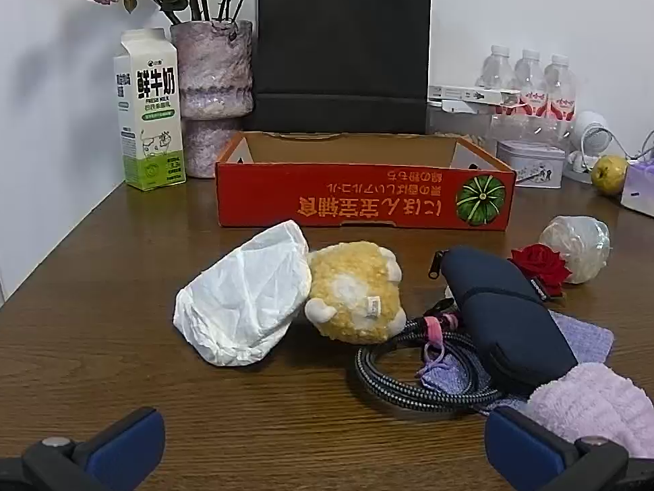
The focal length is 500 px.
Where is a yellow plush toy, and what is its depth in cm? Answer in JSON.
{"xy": [359, 300], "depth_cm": 27.1}
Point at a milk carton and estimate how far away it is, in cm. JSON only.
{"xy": [150, 111], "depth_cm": 64.1}
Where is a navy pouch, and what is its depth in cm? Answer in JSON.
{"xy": [507, 320], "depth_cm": 28.2}
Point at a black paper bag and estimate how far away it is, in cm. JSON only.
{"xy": [342, 50], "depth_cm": 67.4}
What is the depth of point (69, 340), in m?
0.328
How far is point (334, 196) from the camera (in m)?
0.523
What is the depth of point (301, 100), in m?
0.701
